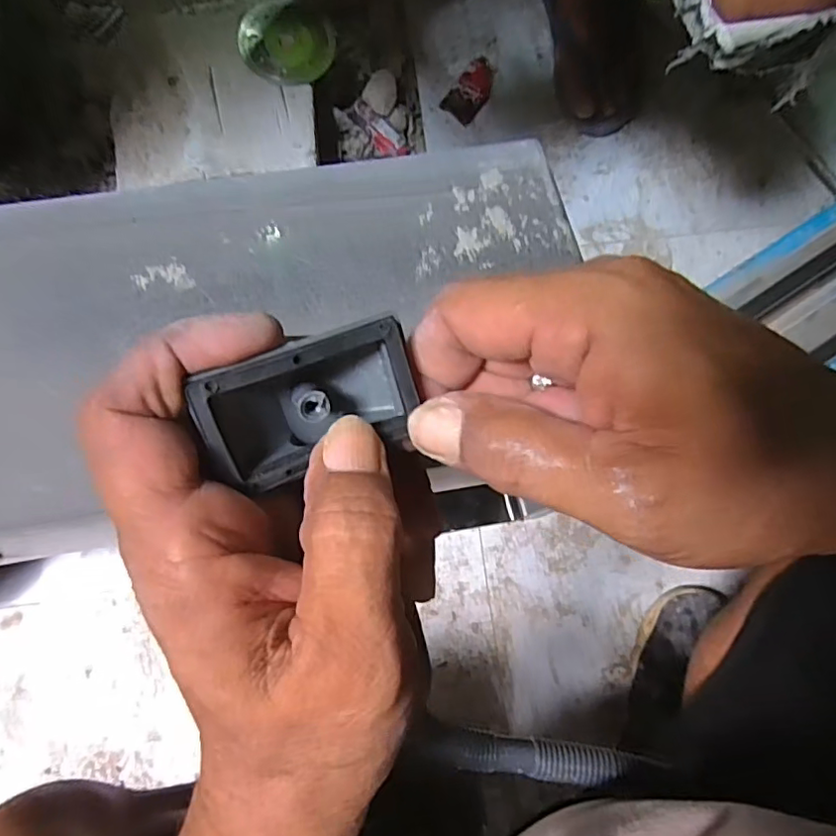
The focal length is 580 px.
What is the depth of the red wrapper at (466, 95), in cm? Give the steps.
Endpoints: (491, 65), (452, 116)
True size ≈ 7.7 cm
Apparent size = √((491 - 452)² + (116 - 65)²) = 64 px
Distance from the camera = focal length · true size / apparent size = 580 · 7.7 / 64 = 69.8 cm
